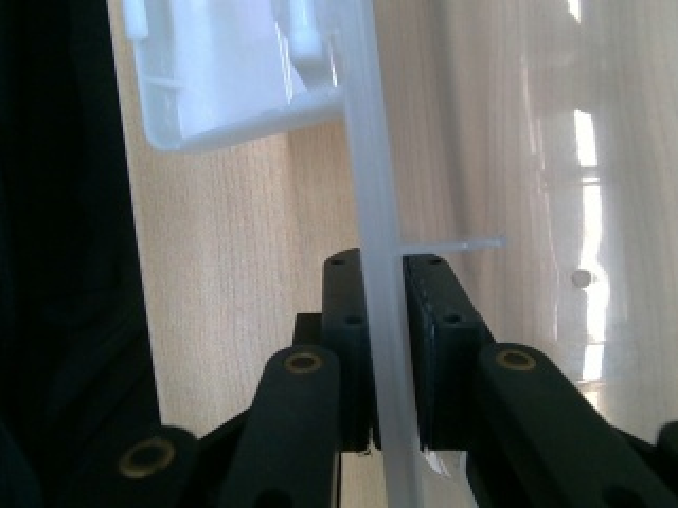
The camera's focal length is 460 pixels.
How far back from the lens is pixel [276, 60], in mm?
83 millimeters.

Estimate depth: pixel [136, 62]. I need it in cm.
9.8 centimeters.

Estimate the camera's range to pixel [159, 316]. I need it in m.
0.168 meters.

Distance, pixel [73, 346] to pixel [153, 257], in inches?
3.5 inches.

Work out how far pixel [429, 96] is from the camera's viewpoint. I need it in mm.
160 millimeters.

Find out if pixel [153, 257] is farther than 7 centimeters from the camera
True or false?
True.

